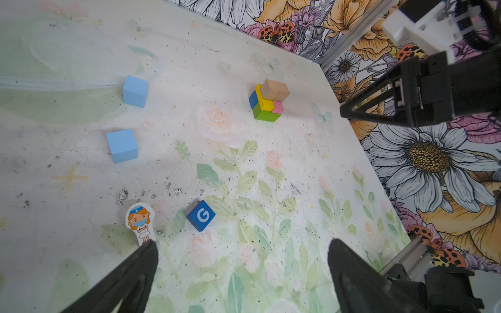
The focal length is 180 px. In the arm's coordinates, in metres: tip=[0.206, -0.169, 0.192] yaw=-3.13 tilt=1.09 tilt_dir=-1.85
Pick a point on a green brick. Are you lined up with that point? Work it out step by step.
Green brick: at (263, 115)
Going straight down, the gripper lands at: (175, 262)
Offset right in the picture ~ 0.143 m
Offset up in the picture ~ 0.281 m
Picture right, in the arm's axes = (cos(yaw), sin(yaw)) = (cos(-3.13), sin(-3.13)) = (-1.000, -0.012)
Picture up, in the arm's axes = (-sin(yaw), cos(yaw)) = (0.012, -1.000)
Move = offset right * picture right + offset up * picture up = 0.143 * (-1.000, -0.012) + 0.281 * (0.012, -1.000) = (-0.140, -0.283) m
Goal = tip + move = (0.206, -0.169) + (-0.140, -0.283) = (0.066, -0.452) m
Distance to move = sqrt((-0.140)**2 + (-0.283)**2) = 0.316 m
Lined up (within 0.02 m)? 0.316 >= 0.02, so no
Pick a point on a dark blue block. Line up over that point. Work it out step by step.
Dark blue block: at (202, 214)
Going straight down, the gripper lands at: (175, 262)
Offset right in the picture ~ 0.024 m
Offset up in the picture ~ 0.057 m
Picture right, in the arm's axes = (cos(yaw), sin(yaw)) = (cos(-3.13), sin(-3.13)) = (-1.000, -0.012)
Picture up, in the arm's axes = (-sin(yaw), cos(yaw)) = (0.012, -1.000)
Move = offset right * picture right + offset up * picture up = 0.024 * (-1.000, -0.012) + 0.057 * (0.012, -1.000) = (-0.023, -0.057) m
Goal = tip + move = (0.206, -0.169) + (-0.023, -0.057) = (0.183, -0.226) m
Distance to move = sqrt((-0.023)**2 + (-0.057)**2) = 0.061 m
Lined up to begin with (within 0.02 m)? 0.061 >= 0.02, so no
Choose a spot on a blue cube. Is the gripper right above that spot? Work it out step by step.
Blue cube: at (122, 142)
Going straight down, the gripper lands at: (175, 262)
Offset right in the picture ~ -0.097 m
Offset up in the picture ~ 0.126 m
Picture right, in the arm's axes = (cos(yaw), sin(yaw)) = (cos(-3.13), sin(-3.13)) = (-1.000, -0.012)
Picture up, in the arm's axes = (-sin(yaw), cos(yaw)) = (0.012, -1.000)
Move = offset right * picture right + offset up * picture up = -0.097 * (-1.000, -0.012) + 0.126 * (0.012, -1.000) = (0.099, -0.125) m
Goal = tip + move = (0.206, -0.169) + (0.099, -0.125) = (0.305, -0.294) m
Distance to move = sqrt(0.099**2 + (-0.125)**2) = 0.159 m
Lined up (within 0.02 m)? 0.159 >= 0.02, so no
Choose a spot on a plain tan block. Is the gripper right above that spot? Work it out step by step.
Plain tan block: at (274, 89)
Going straight down, the gripper lands at: (175, 262)
Offset right in the picture ~ 0.134 m
Offset up in the picture ~ 0.300 m
Picture right, in the arm's axes = (cos(yaw), sin(yaw)) = (cos(-3.13), sin(-3.13)) = (-1.000, -0.012)
Picture up, in the arm's axes = (-sin(yaw), cos(yaw)) = (0.012, -1.000)
Move = offset right * picture right + offset up * picture up = 0.134 * (-1.000, -0.012) + 0.300 * (0.012, -1.000) = (-0.130, -0.302) m
Goal = tip + move = (0.206, -0.169) + (-0.130, -0.302) = (0.076, -0.471) m
Distance to move = sqrt((-0.130)**2 + (-0.302)**2) = 0.329 m
Lined up (within 0.02 m)? 0.329 >= 0.02, so no
